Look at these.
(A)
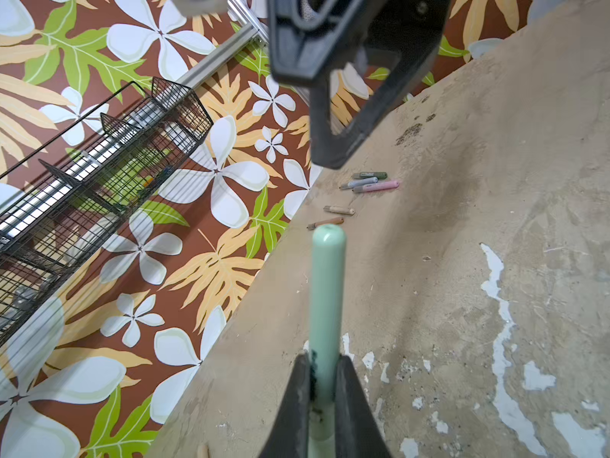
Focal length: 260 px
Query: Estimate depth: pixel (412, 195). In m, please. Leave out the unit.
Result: 0.345
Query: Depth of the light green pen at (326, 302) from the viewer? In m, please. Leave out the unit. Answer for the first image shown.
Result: 0.077
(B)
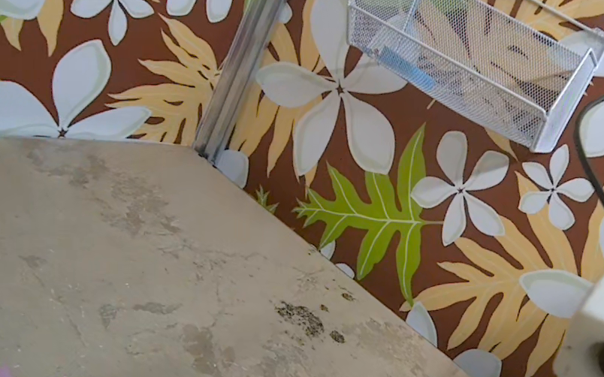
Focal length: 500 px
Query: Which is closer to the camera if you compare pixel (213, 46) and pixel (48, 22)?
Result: pixel (48, 22)
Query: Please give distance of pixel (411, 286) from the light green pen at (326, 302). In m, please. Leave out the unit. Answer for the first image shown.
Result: 0.207
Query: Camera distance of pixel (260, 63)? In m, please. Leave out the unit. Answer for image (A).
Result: 0.746
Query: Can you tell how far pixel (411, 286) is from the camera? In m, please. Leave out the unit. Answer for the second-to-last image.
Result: 0.254
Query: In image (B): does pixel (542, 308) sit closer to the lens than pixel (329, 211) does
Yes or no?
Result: Yes.
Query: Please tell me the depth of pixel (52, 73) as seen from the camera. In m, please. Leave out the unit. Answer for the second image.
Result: 0.674
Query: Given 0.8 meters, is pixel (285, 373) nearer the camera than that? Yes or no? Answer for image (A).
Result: Yes.
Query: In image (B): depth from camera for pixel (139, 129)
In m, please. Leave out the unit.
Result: 0.802
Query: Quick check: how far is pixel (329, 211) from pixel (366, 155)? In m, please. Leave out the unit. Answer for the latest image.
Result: 0.103
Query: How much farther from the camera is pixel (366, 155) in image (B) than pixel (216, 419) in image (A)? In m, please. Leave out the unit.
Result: 0.392
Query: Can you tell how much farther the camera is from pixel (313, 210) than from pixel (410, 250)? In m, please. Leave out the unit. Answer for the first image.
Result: 0.325
